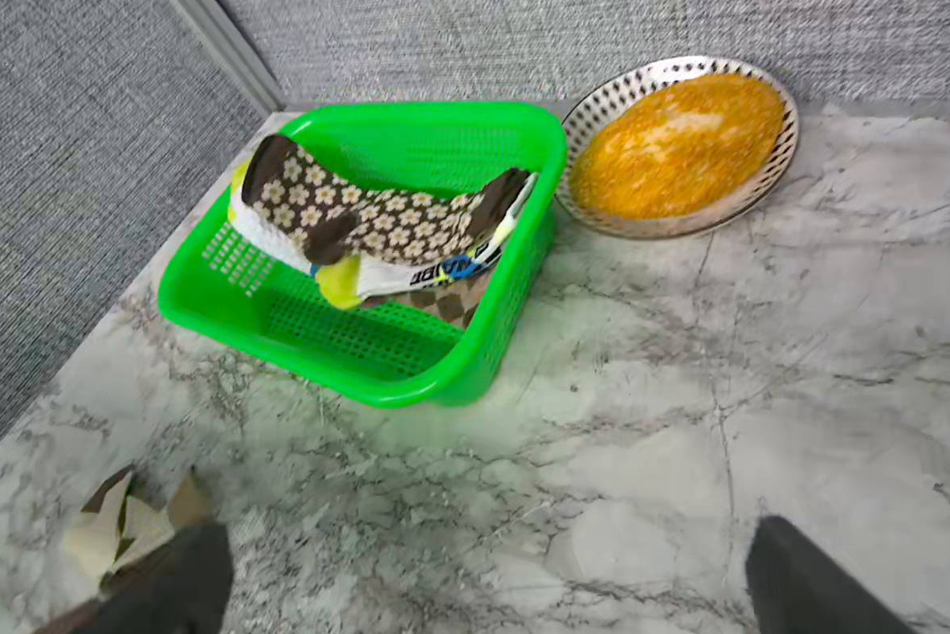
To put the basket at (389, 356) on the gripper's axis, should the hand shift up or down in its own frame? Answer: down
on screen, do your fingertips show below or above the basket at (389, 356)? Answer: below
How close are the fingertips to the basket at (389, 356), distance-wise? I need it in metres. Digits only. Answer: 0.412
